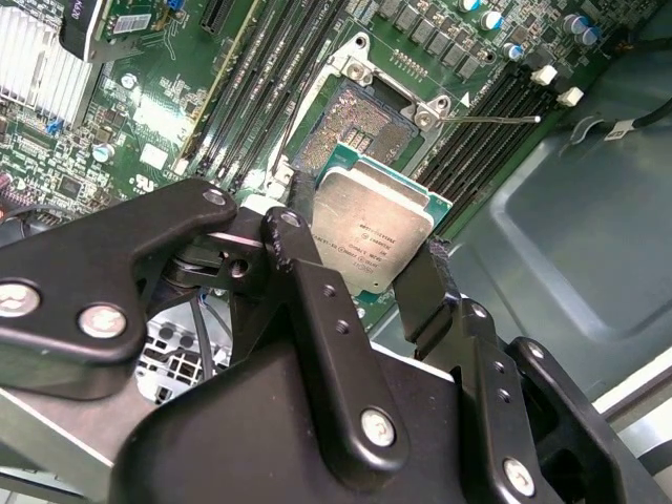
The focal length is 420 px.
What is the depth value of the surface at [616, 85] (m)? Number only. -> 0.213
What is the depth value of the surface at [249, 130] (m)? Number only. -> 0.233
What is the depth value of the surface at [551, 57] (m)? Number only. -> 0.216
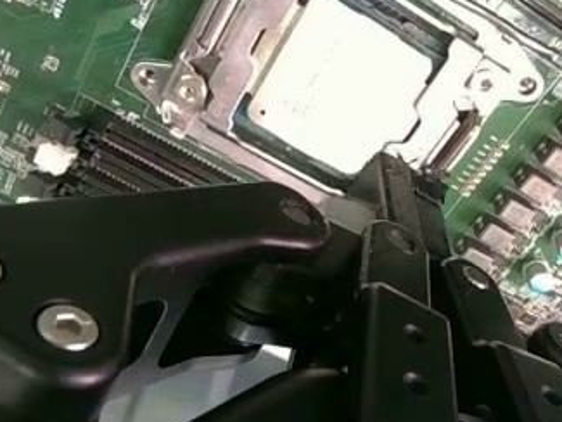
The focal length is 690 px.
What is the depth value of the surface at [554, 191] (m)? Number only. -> 0.201
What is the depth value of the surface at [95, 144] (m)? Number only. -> 0.206
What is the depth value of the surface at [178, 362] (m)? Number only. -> 0.105
